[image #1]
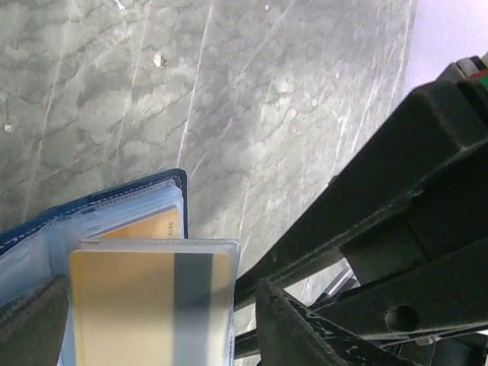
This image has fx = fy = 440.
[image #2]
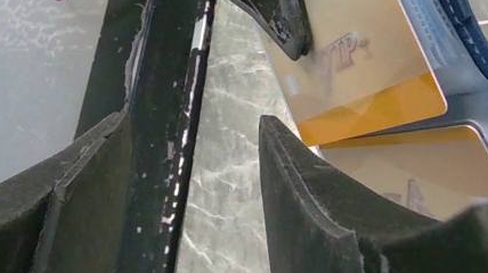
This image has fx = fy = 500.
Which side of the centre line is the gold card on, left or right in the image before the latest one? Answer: left
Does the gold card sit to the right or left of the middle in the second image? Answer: right
